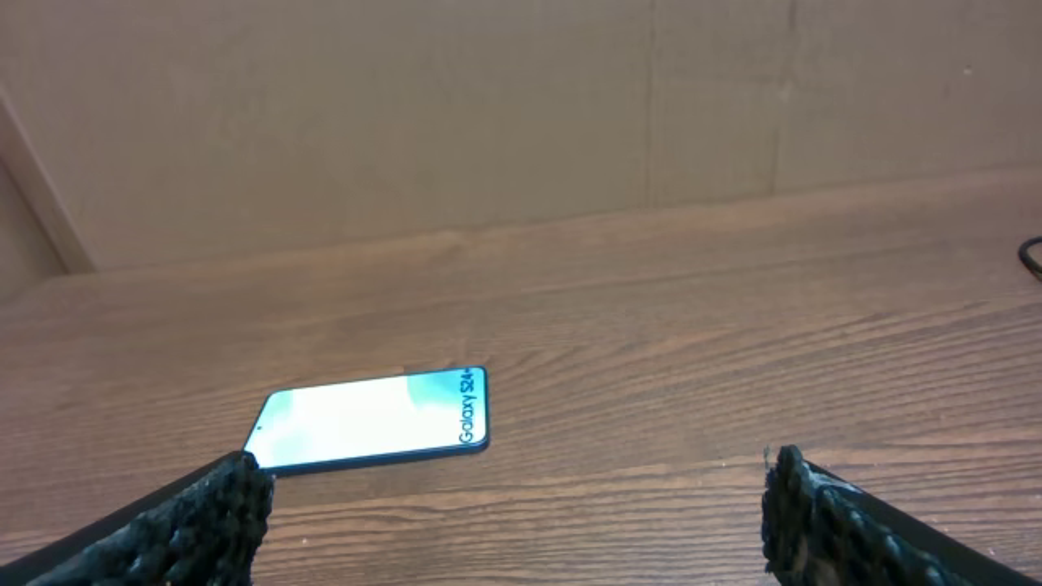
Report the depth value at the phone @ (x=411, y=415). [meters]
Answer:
approx. 0.345 m
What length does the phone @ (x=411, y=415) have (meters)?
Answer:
approx. 0.156 m
